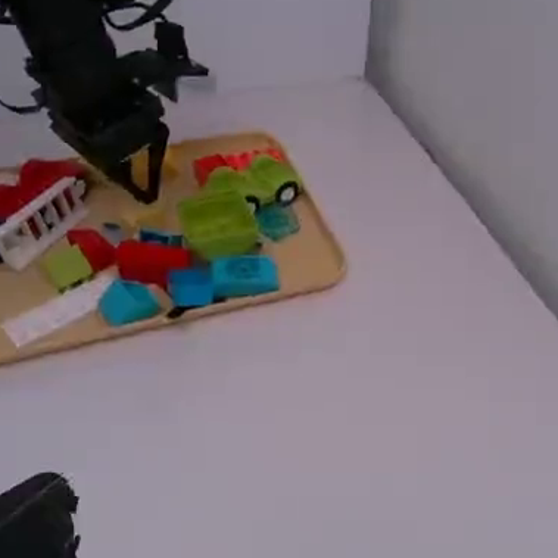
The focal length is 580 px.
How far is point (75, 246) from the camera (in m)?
0.507
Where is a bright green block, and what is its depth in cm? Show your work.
Pixel: (66, 265)
Edge pixels: (46, 275), (84, 256)
Size in the image = sqrt((84 - 46)**2 + (275 - 256)**2) = 42 px
True size ~ 3.5 cm
Distance = focal length * true size / size in the image = 580 * 3.5 / 42 = 48.3 cm
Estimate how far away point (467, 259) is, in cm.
58.6
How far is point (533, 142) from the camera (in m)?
0.558
